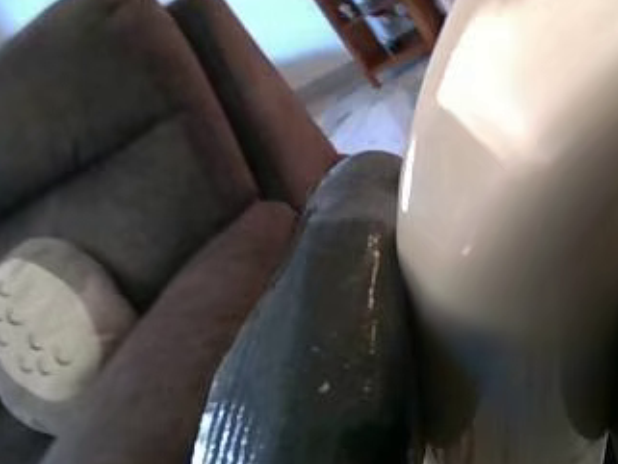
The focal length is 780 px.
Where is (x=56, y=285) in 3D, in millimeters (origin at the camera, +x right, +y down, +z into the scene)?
(-343, 71, 1127)

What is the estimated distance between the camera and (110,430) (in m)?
0.91

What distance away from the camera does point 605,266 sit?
6.0 cm

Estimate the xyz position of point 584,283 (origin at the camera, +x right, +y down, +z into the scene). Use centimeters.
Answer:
(2.2, 0.4, 6.0)

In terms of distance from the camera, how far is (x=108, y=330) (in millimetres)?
1100

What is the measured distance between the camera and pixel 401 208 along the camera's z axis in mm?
70

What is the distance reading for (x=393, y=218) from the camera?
75 millimetres

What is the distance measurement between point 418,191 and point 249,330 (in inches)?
0.74

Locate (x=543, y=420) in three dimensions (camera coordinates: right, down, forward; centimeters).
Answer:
(2.2, 1.8, 7.2)

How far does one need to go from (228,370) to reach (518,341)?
2.4 cm

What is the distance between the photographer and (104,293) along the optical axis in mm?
1130

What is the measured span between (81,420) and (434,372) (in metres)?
0.94

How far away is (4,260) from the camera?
1181 mm

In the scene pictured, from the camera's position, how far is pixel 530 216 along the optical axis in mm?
56

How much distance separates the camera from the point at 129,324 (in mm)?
1120
